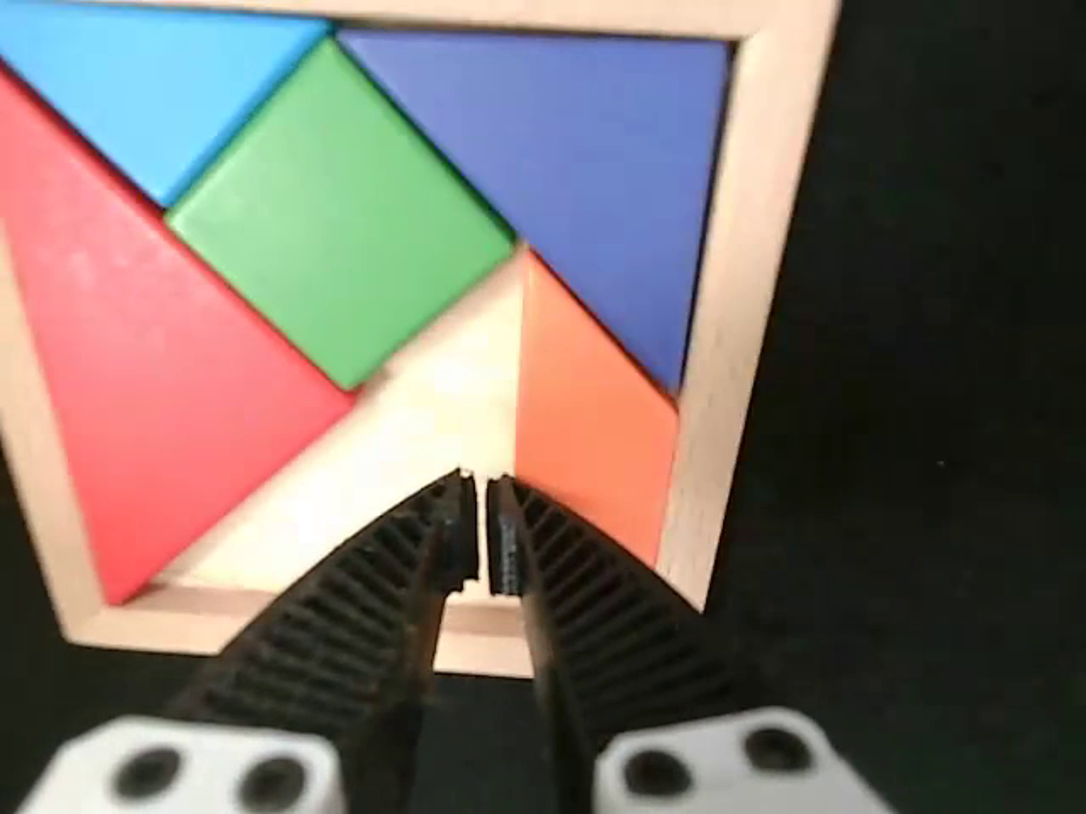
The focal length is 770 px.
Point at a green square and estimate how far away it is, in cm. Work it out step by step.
Location: (333, 219)
Edges: (251, 302), (424, 140)
Size in pixels = sqrt((424 - 251)**2 + (302 - 140)**2) = 237 px
Actual size ~ 3.6 cm
Depth = focal length * actual size / size in pixels = 770 * 3.6 / 237 = 11.7 cm
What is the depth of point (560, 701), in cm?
8.6
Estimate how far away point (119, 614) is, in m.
0.152
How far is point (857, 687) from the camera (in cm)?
15.7
